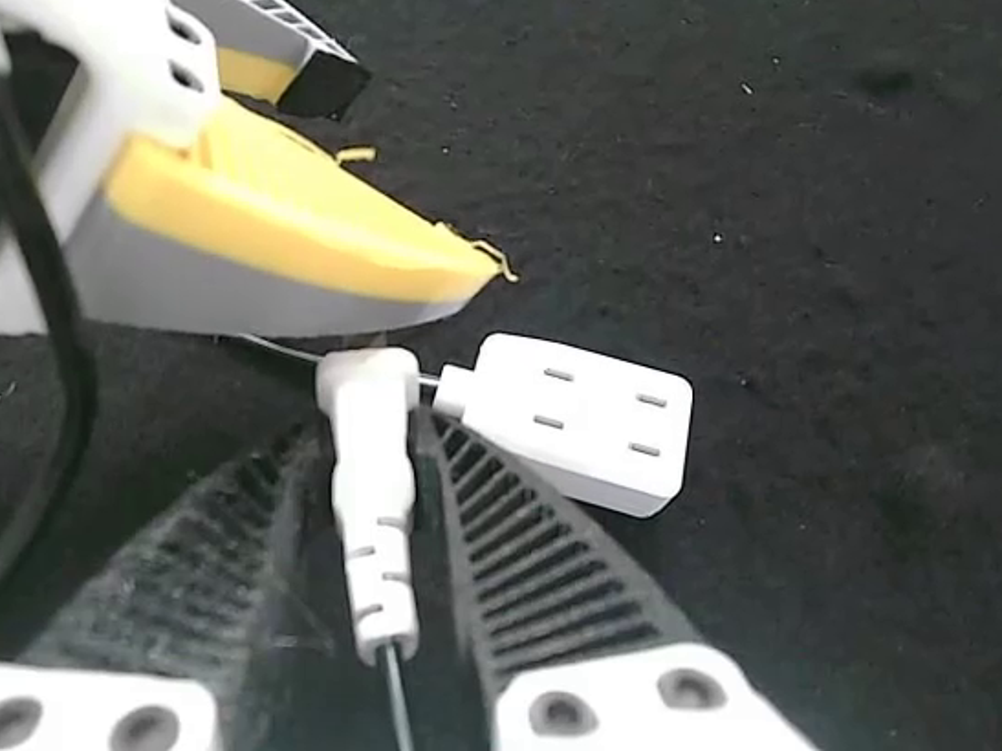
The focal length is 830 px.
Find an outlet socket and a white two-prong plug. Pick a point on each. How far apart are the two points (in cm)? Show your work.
Outlet socket: at (576, 418), depth ≈ 18.1 cm
White two-prong plug: at (367, 403), depth ≈ 11.6 cm
Difference in the image plane ≈ 4.2 cm
Depth difference = 18.1 - 11.6 = 6.5 cm
Distance = sqrt(difference in the image plane^2 + depth difference^2) = sqrt(4.2^2 + 6.5^2) = 7.7 cm
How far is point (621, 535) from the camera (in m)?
0.190
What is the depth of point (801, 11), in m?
0.283
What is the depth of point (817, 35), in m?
0.279
